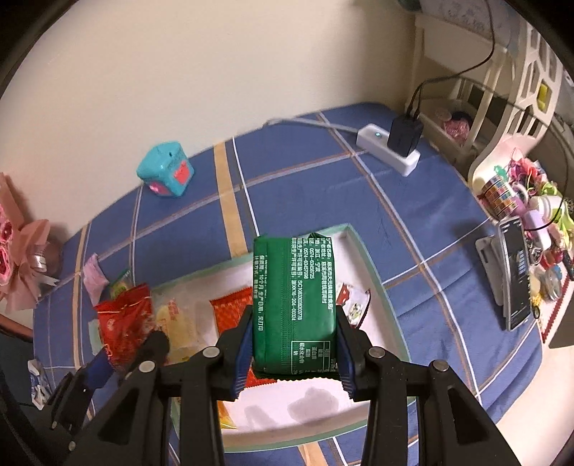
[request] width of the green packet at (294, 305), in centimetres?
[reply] 3.8 cm
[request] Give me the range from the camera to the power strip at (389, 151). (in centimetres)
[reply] 32.0 cm
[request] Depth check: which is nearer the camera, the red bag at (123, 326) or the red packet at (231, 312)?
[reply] the red bag
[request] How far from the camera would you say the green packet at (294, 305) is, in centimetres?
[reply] 10.0 cm
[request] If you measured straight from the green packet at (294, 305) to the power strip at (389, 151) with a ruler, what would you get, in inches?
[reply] 13.3 in
